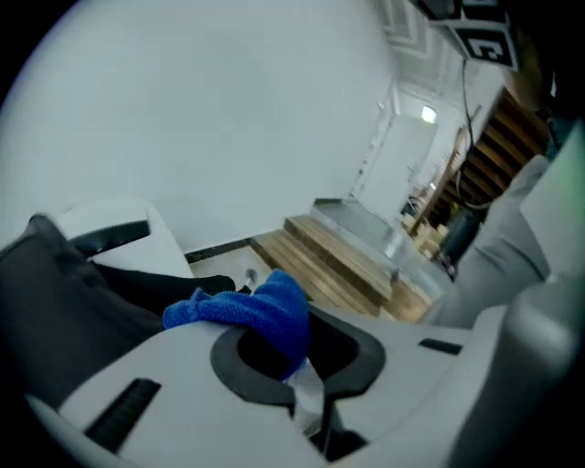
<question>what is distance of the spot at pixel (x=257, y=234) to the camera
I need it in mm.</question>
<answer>1056</answer>
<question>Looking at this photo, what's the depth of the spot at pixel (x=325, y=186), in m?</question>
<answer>1.351</answer>
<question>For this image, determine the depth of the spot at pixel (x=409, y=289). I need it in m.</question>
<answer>0.811</answer>
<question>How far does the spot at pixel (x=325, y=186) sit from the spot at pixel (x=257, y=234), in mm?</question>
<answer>844</answer>
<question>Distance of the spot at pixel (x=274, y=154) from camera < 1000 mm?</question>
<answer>Yep</answer>
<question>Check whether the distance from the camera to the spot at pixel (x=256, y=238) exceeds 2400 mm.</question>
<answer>Nope</answer>
